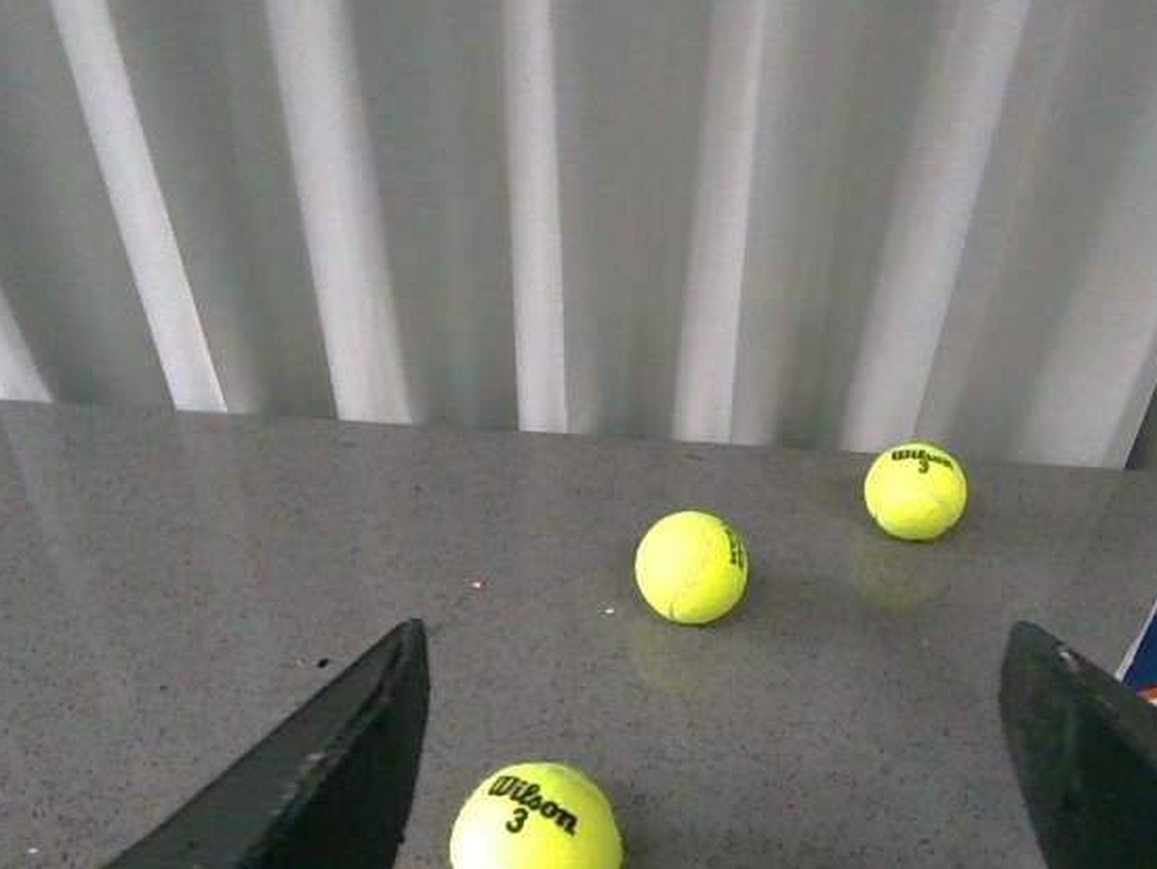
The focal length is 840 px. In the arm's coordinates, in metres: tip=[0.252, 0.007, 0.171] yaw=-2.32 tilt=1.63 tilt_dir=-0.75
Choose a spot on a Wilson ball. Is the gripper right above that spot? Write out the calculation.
Wilson ball: pixel (535, 853)
Going straight down, the gripper lands: below the picture
Gap right in the picture ≈ -0.038 m
Gap up in the picture ≈ 0.138 m
Picture right, in the arm's axes = (cos(yaw), sin(yaw)) = (cos(-2.32), sin(-2.32)) = (-0.681, -0.732)
Picture up, in the arm's axes = (-sin(yaw), cos(yaw)) = (0.732, -0.681)
Move = gap right × picture right + gap up × picture up = -0.038 × (-0.681, -0.732) + 0.138 × (0.732, -0.681) = (0.127, -0.066) m
Goal = tip + move = (0.252, 0.007) + (0.127, -0.066) = (0.379, -0.059) m
Distance to move = √(0.127² + (-0.066)²) = 0.143 m
Lined up (within 0.02 m)? 0.143 ≥ 0.02, so no
